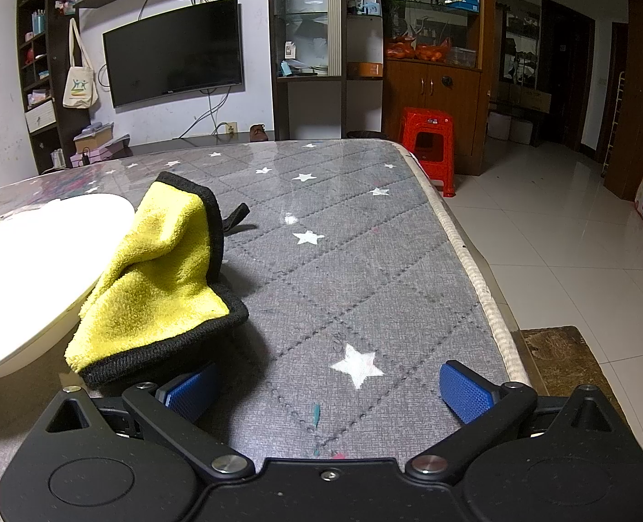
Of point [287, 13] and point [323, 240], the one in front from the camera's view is point [323, 240].
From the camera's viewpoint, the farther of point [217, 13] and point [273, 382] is point [217, 13].
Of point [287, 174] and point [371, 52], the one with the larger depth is point [371, 52].
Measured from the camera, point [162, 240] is 16 centimetres away.
